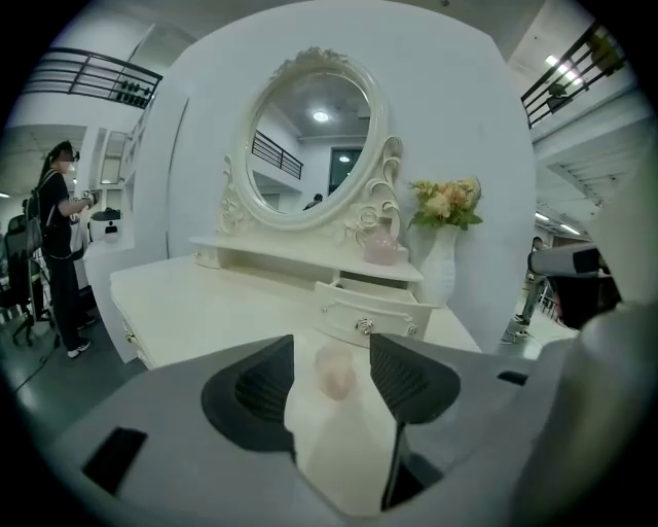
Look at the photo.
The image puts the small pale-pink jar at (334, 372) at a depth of 141 mm.
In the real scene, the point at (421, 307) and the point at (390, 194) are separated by 296 mm, point to point.
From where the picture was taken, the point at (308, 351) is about 192 mm away.
